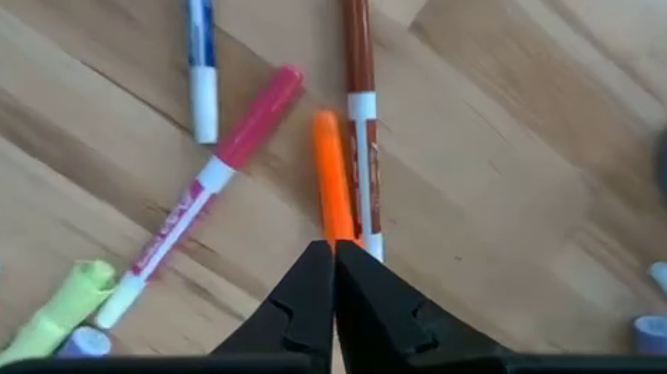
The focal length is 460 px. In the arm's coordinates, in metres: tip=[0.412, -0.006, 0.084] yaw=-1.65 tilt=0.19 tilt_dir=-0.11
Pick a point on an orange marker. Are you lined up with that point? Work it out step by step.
Orange marker: pixel (328, 178)
Where the gripper would land: (315, 190)
Error right in the image ≈ 0.006 m
Error up in the image ≈ 0.005 m
Image right, in the arm's axes = (cos(yaw), sin(yaw)) = (cos(-1.65), sin(-1.65)) = (-0.079, -0.997)
Image up, in the arm's axes = (-sin(yaw), cos(yaw)) = (0.997, -0.079)
Move = error right * image right + error up * image up = 0.006 * (-0.079, -0.997) + 0.005 * (0.997, -0.079) = (0.005, -0.006) m
New position = tip + move = (0.412, -0.006) + (0.005, -0.006) = (0.417, -0.012) m
Length of the move = sqrt(0.005^2 + (-0.006)^2) = 0.008 m
Lined up (within 0.02 m)? 0.008 < 0.02, so yes
